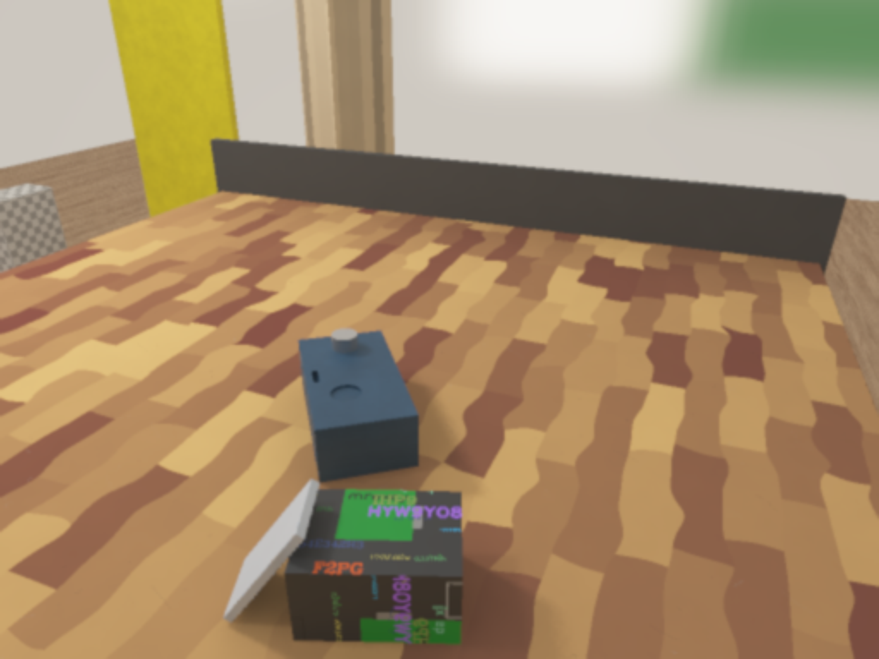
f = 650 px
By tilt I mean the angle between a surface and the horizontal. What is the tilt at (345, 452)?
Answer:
90 degrees.
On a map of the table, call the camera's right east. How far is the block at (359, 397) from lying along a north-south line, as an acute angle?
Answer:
16 degrees.
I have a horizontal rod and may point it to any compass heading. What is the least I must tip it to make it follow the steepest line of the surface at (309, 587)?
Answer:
90 degrees.
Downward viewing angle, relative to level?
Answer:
26 degrees.
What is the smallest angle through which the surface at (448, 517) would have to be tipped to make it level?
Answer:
0 degrees.
